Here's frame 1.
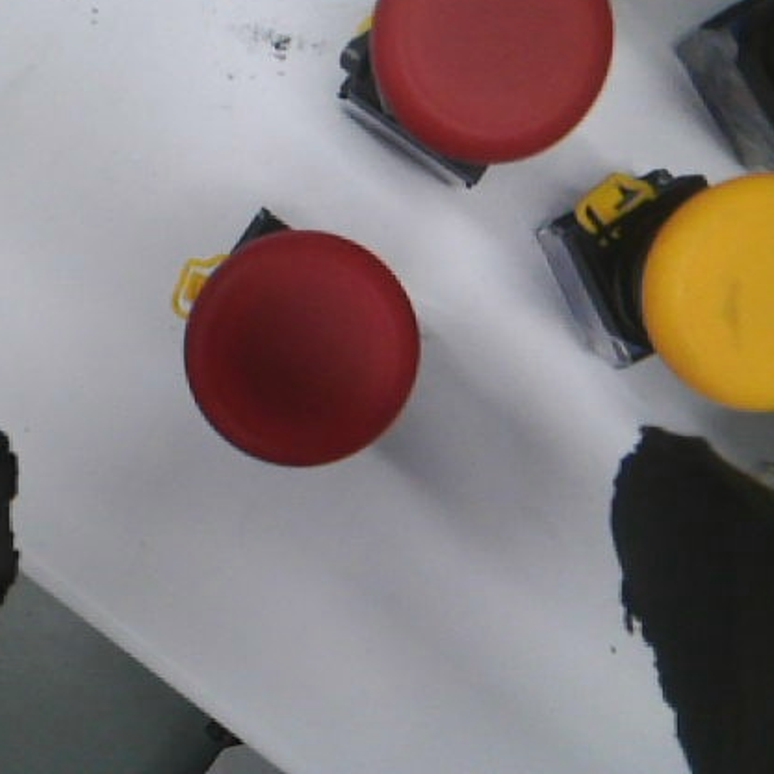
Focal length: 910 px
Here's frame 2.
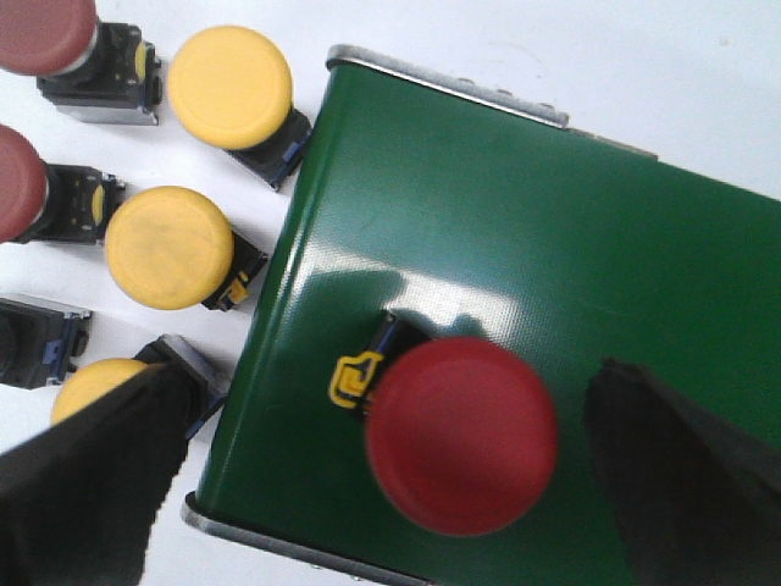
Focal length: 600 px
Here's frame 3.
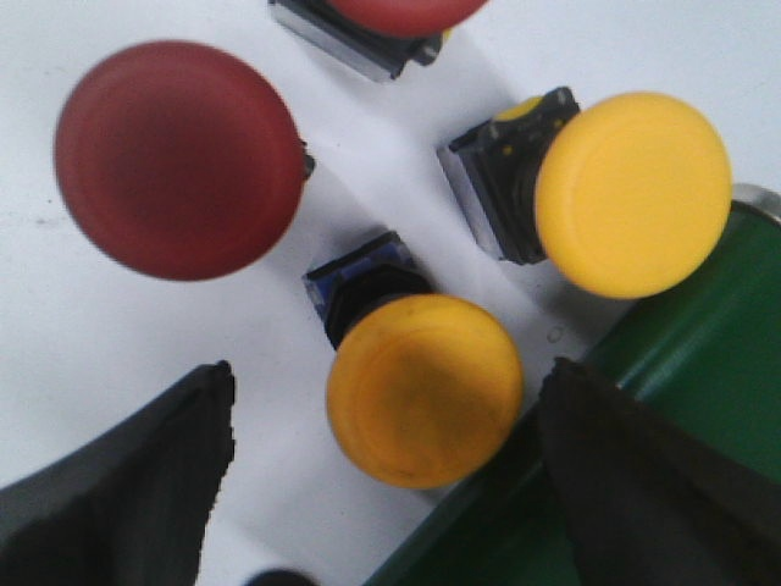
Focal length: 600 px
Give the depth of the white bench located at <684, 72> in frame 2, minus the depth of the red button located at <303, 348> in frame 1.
5.0 in

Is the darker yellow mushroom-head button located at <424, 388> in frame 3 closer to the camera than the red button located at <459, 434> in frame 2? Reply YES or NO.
YES

